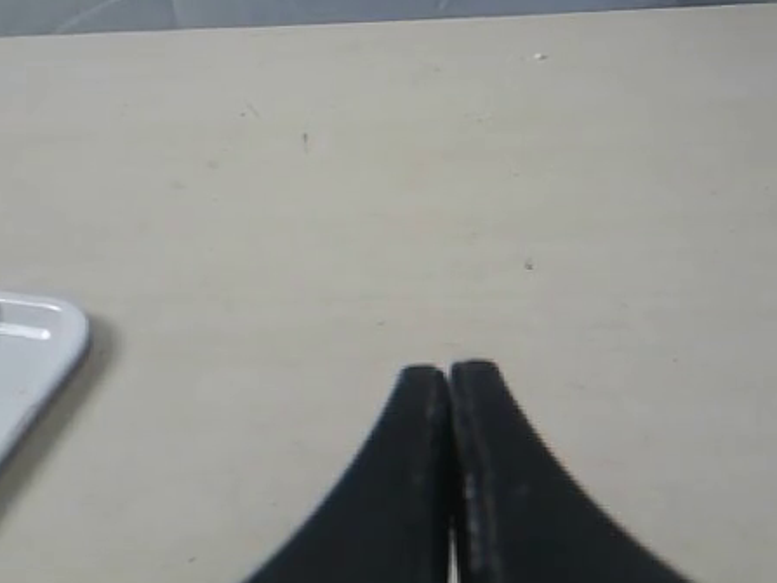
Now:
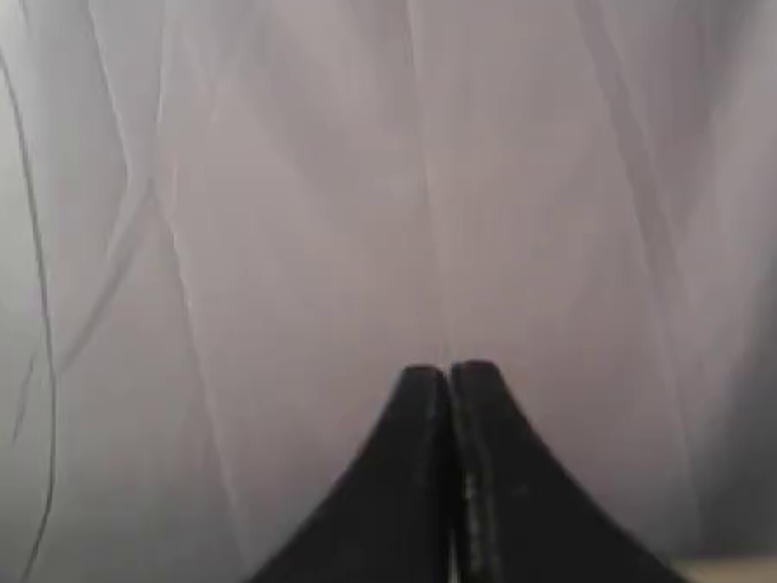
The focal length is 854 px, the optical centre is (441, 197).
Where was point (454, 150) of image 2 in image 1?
out of view
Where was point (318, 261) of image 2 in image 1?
out of view
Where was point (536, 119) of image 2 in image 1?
out of view
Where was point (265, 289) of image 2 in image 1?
out of view
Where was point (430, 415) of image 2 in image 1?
on the gripper
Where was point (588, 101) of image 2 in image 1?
out of view
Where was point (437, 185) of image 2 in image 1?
out of view
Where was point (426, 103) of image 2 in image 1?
out of view
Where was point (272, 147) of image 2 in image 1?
out of view
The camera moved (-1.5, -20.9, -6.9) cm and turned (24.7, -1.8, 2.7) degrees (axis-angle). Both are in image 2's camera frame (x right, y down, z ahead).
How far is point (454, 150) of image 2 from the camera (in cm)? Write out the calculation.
Match in image 1: out of view, so can't triangulate
Estimated depth ≈ 78.8 cm
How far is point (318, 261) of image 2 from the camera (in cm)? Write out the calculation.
Match in image 1: out of view, so can't triangulate
Estimated depth ≈ 81.7 cm
